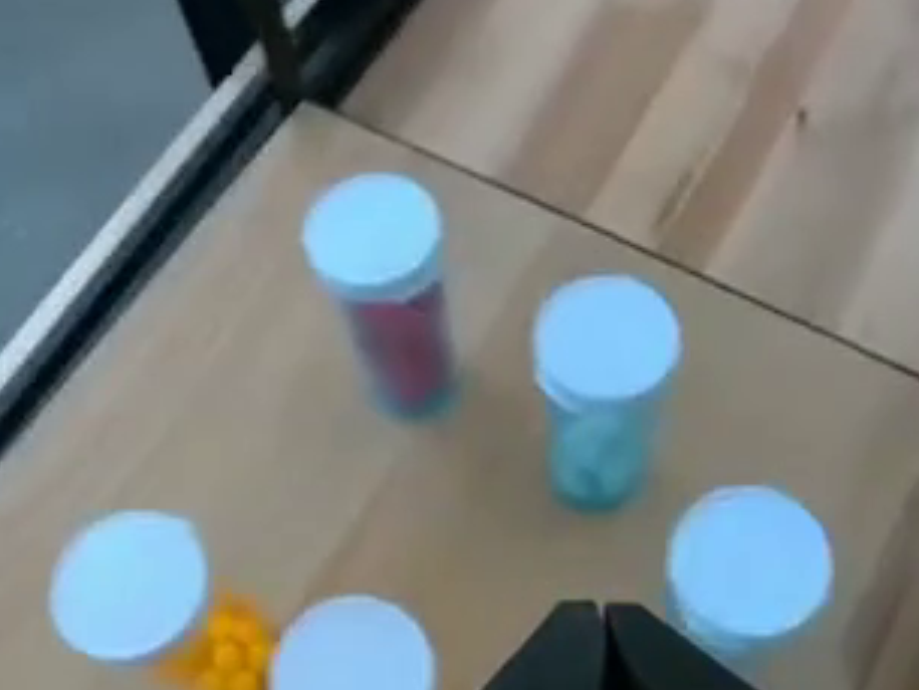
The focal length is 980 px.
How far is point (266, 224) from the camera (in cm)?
26.1
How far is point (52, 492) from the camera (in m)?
0.234
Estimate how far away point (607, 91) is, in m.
0.332
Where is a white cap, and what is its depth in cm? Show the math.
Position in the image: (131, 573)
Edges: (52, 586), (206, 586)
Apparent span = 206 − 52 = 154 px
Physical span ≈ 2.5 cm
Distance = focal length × physical span ÷ apparent span = 980 × 2.5 ÷ 154 = 15.9 cm
